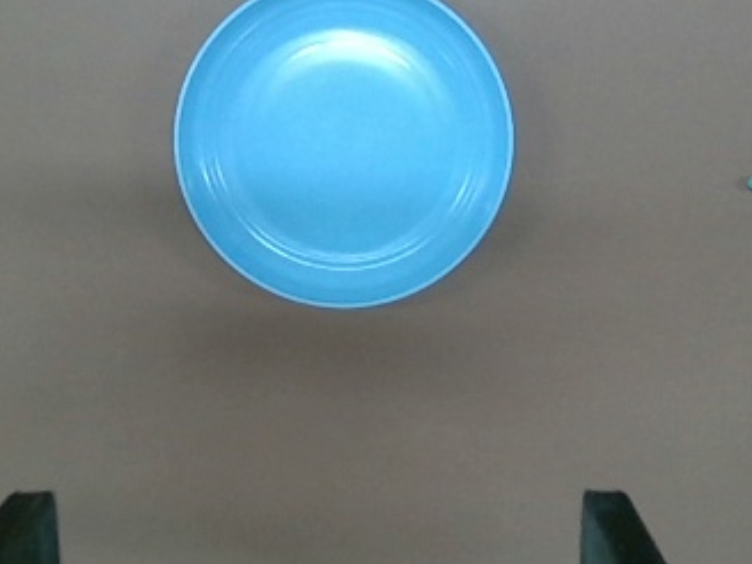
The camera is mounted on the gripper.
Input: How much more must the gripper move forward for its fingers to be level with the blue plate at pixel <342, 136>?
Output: 0.378 metres from the fingertips.
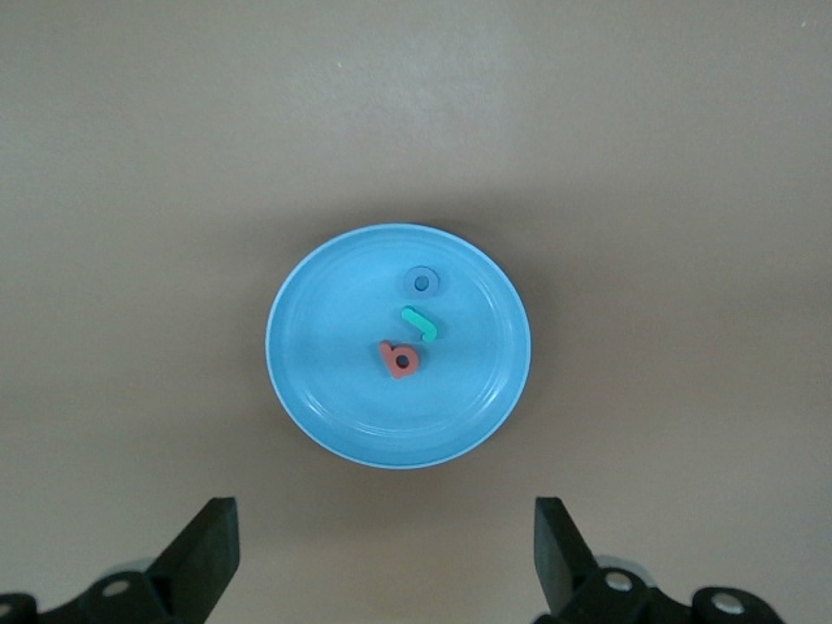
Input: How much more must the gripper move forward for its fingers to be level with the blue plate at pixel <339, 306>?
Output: 0.225 metres from the fingertips.
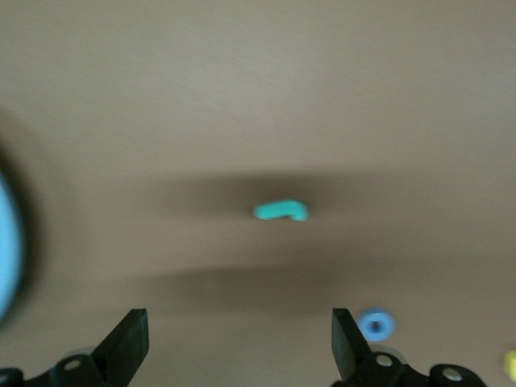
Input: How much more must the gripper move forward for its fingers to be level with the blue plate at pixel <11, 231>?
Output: 0.040 metres from the fingertips.
